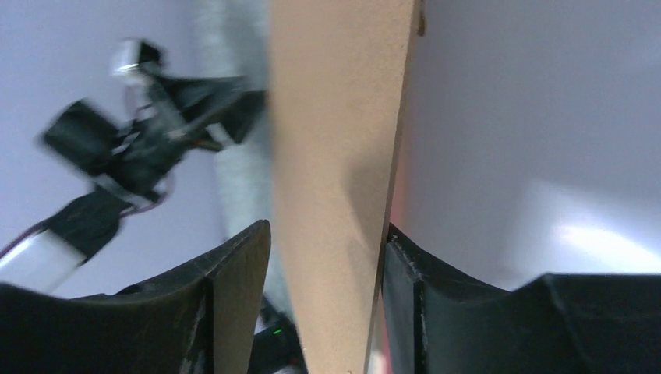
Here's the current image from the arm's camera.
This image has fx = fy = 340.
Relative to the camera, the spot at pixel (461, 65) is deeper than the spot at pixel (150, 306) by 141 mm.
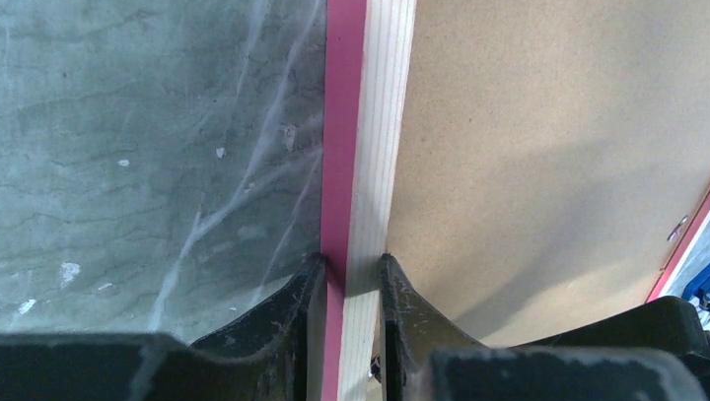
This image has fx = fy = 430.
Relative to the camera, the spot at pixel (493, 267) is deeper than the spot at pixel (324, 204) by 58 mm.
